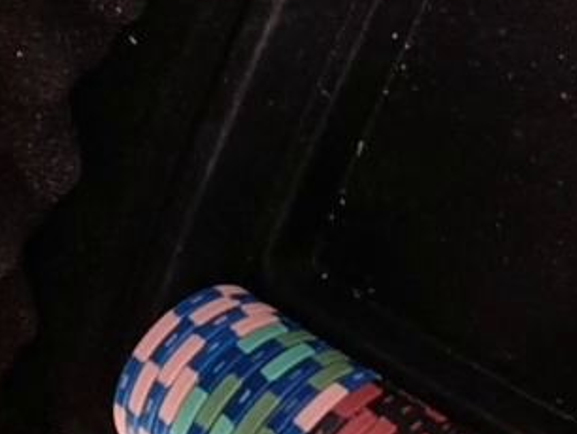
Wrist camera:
What's the z-distance of the spot at <223, 293> from the camera? I need it in centimeters. No need to be exact.

12

I want to know how far the spot at <132, 244> is from the camera. I need it in centimeters. No need to be exact.

12

I want to know how far the spot at <132, 244> is from the spot at <444, 417>. I need it in centimeters. No need to be exact.

6

Using depth, how far is the spot at <389, 119> from the spot at <376, 257>? I need it in centimeters. No need to be exact.

3

